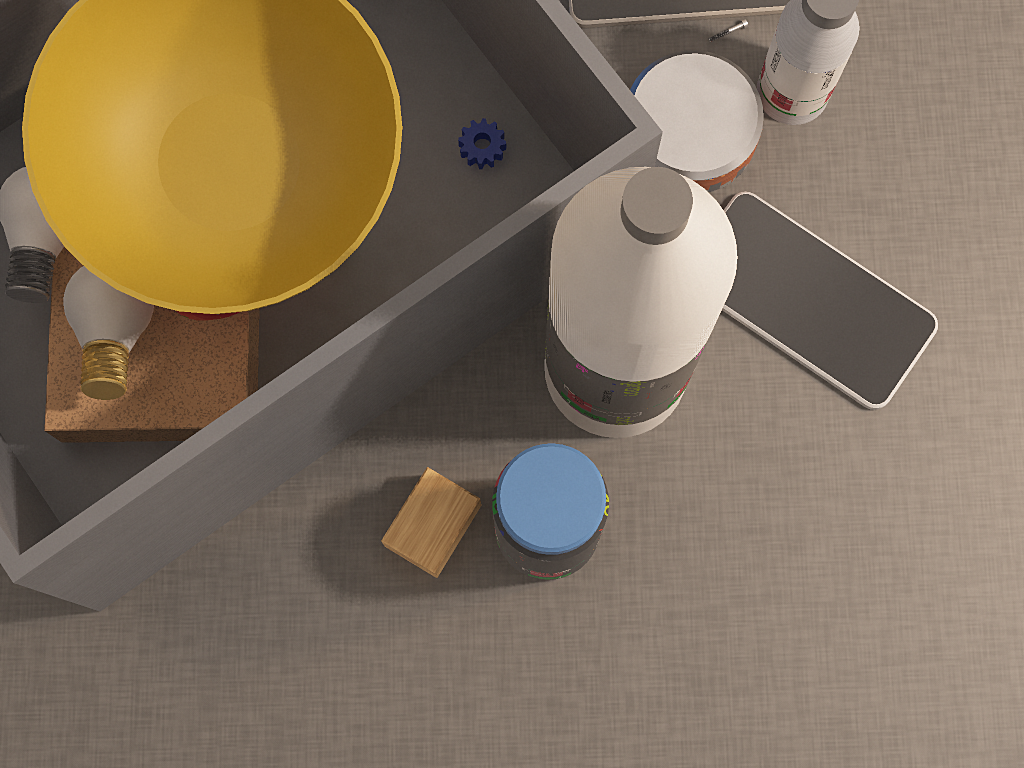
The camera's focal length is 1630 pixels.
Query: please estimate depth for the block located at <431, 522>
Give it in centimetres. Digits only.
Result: 94.8
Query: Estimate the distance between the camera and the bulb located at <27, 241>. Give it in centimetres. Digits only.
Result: 94.0
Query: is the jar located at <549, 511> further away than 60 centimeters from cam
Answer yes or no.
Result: yes
